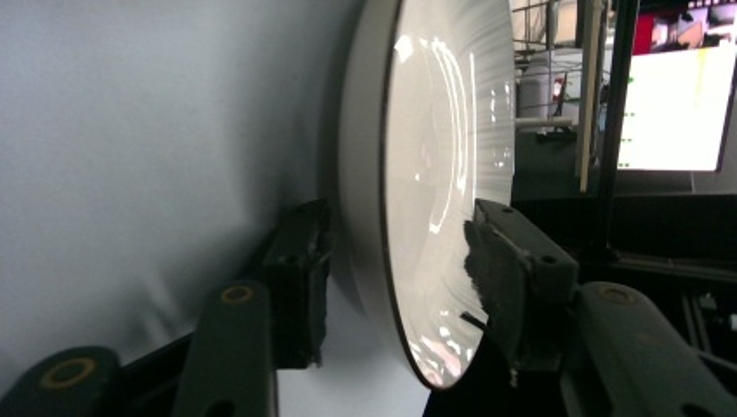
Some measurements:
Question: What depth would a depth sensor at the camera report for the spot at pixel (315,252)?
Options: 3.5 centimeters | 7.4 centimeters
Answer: 7.4 centimeters

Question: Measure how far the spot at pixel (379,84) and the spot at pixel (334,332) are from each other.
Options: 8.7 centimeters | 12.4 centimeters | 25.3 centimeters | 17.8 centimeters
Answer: 8.7 centimeters

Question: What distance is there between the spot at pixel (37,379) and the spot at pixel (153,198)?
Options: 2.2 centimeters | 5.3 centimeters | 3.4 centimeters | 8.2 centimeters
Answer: 3.4 centimeters

